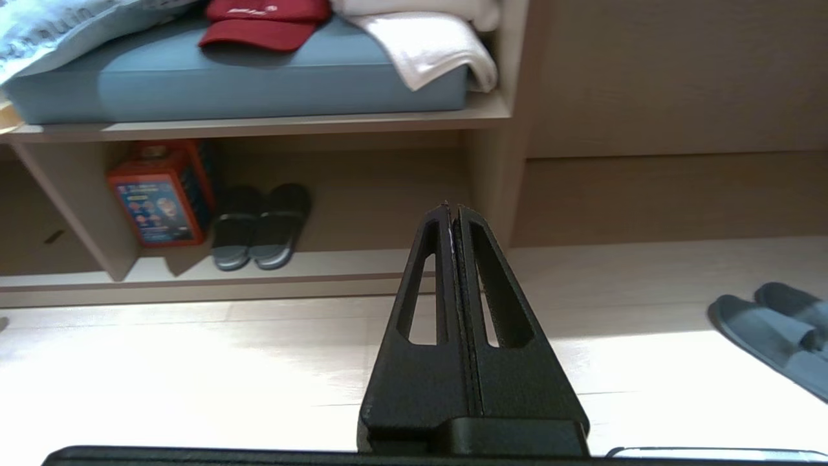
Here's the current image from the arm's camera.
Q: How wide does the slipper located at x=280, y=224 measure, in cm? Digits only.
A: 10.3
